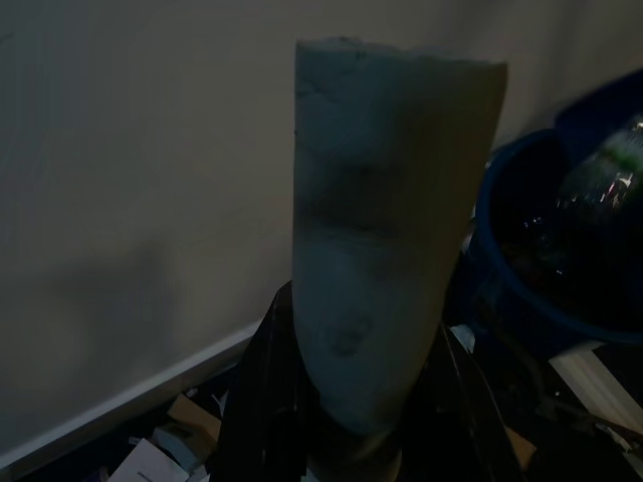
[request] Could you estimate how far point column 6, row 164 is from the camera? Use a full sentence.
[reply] From the lens, point column 6, row 164 is about 28.3 centimeters away.
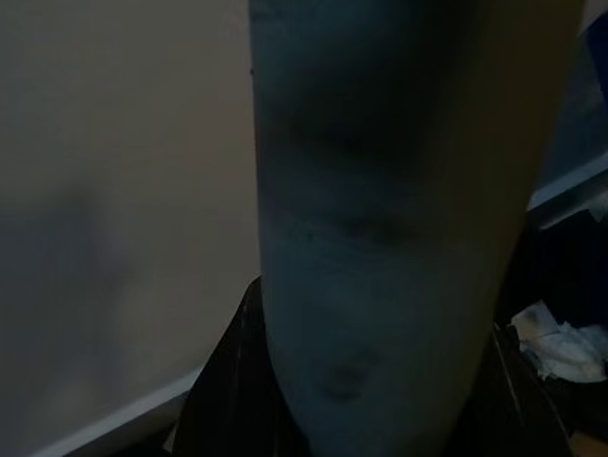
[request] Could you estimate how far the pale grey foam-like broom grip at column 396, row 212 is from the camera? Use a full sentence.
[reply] From the lens, the pale grey foam-like broom grip at column 396, row 212 is about 5.4 centimeters away.
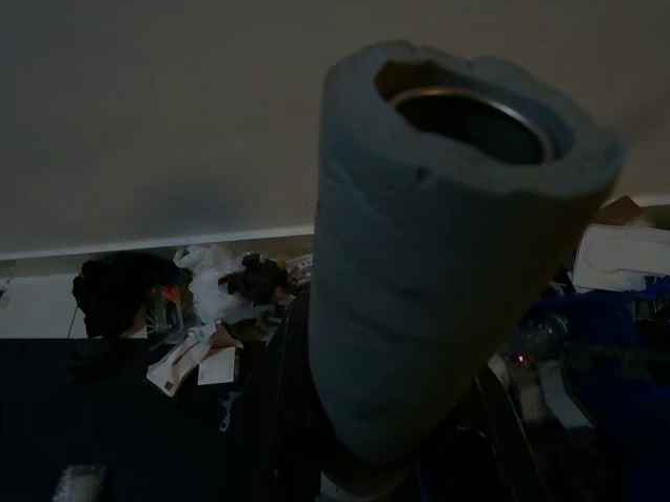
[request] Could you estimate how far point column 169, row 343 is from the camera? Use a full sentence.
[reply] From the lens, point column 169, row 343 is about 74.8 centimeters away.
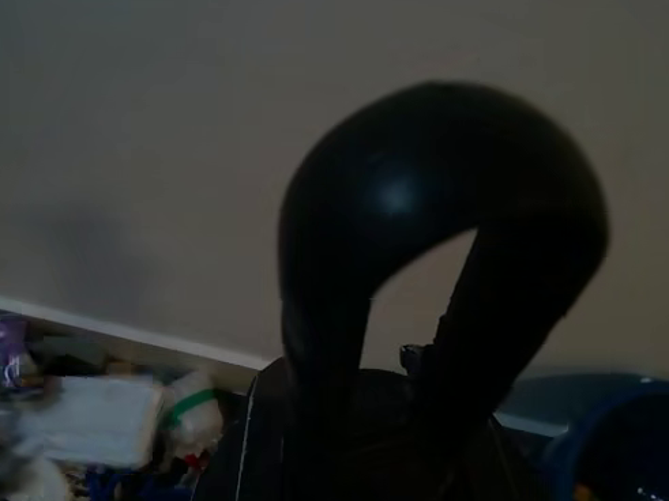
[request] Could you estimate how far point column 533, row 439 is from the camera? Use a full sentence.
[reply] From the lens, point column 533, row 439 is about 64.3 centimeters away.
